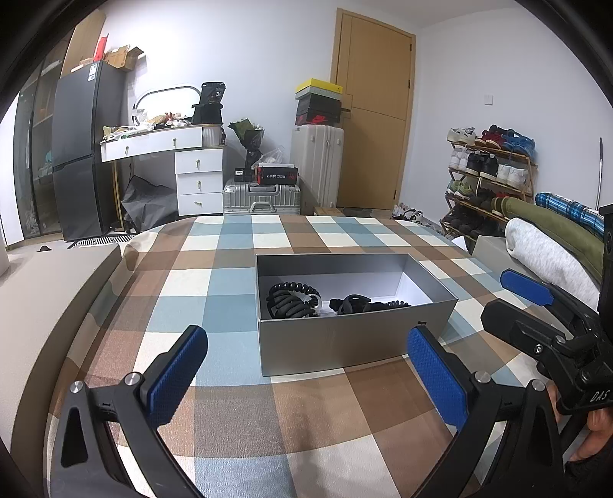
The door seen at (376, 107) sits 188 cm from the camera.
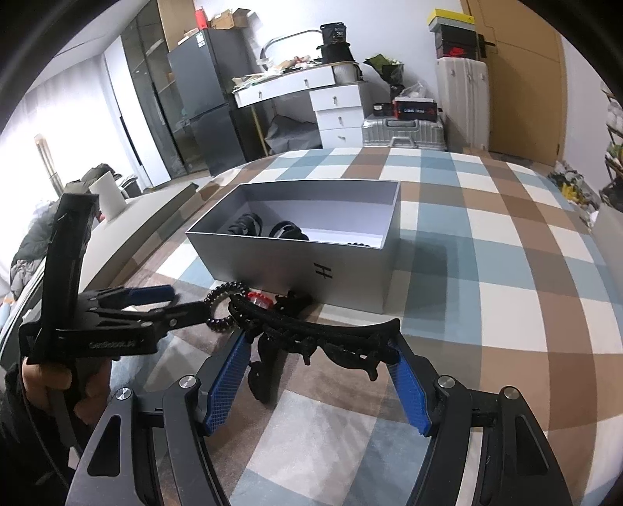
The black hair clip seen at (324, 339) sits 10 cm from the camera.
